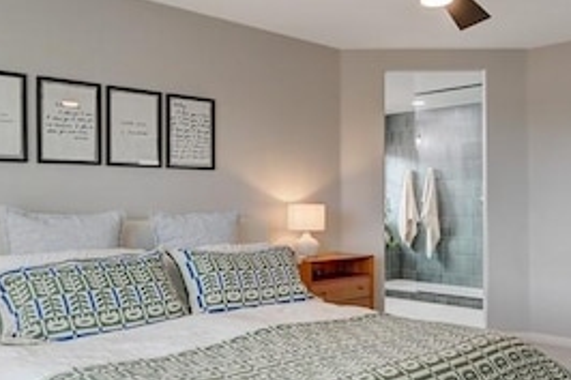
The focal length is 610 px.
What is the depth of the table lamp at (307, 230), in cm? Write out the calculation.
Edge pixels: (302, 202), (302, 259)
Physical span ≈ 41.3 cm
Apparent span = 259 - 202 = 57 px
Distance = focal length · physical span / apparent span = 610 · 41.3 / 57 = 442.0 cm
